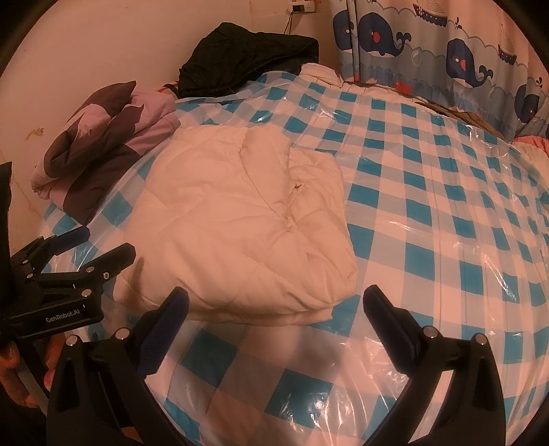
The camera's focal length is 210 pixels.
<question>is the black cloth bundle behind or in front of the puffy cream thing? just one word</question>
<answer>behind</answer>
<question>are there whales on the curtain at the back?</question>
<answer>yes, a few blue ones</answer>
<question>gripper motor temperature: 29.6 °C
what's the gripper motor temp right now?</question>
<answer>it's 29.6 °C</answer>
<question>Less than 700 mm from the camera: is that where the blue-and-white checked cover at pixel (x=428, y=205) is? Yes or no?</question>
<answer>Yes</answer>
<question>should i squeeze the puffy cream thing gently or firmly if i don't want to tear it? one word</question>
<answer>gently</answer>
